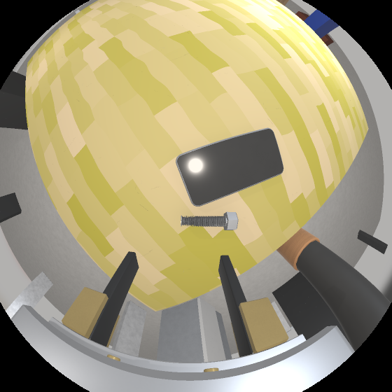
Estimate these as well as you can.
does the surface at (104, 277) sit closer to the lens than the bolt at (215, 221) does No.
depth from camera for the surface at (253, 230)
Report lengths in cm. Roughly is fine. The distance from the camera to the surface at (253, 230) is 21 cm.
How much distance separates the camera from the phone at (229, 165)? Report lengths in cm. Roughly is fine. From the viewpoint of this photo, the phone at (229, 165) is 18 cm away.
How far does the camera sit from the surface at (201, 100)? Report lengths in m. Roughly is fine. The estimated depth of the surface at (201, 100) from the camera is 0.17 m.
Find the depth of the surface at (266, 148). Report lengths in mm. The camera is separated from the surface at (266, 148) by 178 mm.
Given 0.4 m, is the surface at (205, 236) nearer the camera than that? Yes.
